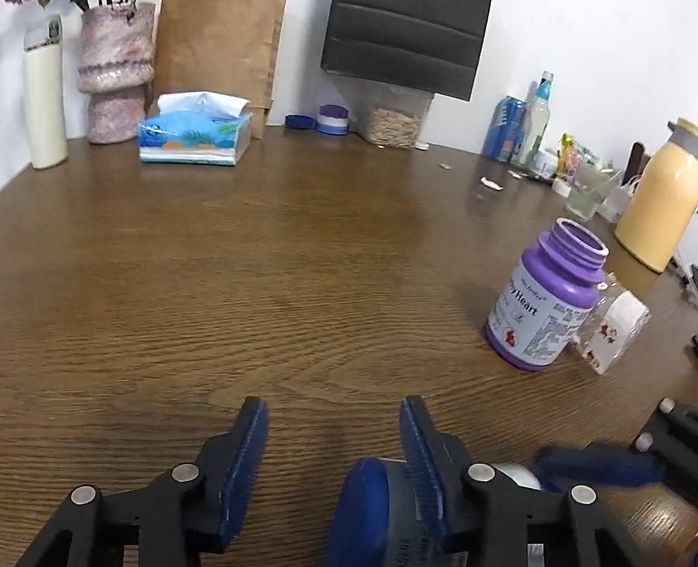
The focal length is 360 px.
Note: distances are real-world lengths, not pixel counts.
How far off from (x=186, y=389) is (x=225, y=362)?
28 mm

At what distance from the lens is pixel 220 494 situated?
0.219 ft

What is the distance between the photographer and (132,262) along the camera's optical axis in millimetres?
238

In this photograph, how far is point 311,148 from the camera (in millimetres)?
523

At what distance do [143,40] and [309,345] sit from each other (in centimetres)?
53.1

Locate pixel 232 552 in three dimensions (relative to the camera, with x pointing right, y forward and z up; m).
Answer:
(-0.047, 0.110, -0.110)

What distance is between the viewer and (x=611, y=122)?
771 mm

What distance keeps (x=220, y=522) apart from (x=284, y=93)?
674mm

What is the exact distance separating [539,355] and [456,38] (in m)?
0.519

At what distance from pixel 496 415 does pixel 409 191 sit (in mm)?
326

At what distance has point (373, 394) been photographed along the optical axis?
193 millimetres

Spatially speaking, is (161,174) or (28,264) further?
(161,174)

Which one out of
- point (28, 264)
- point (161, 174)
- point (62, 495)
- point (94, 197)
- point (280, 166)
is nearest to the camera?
point (62, 495)

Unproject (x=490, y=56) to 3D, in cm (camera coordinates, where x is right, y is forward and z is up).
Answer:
(31.3, 62.2, 50.2)

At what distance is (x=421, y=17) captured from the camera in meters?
0.442

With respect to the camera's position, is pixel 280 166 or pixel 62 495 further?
pixel 280 166

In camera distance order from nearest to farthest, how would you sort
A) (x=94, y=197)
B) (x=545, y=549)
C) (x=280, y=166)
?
(x=545, y=549), (x=94, y=197), (x=280, y=166)

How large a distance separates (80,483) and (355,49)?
59.7 cm

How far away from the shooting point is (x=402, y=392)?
0.198 m

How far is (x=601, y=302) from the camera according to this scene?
0.742 feet

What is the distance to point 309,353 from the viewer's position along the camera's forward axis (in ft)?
0.681

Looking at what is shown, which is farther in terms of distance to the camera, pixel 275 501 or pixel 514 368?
pixel 514 368

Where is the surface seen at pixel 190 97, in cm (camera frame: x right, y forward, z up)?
(-20.2, 39.1, 24.9)
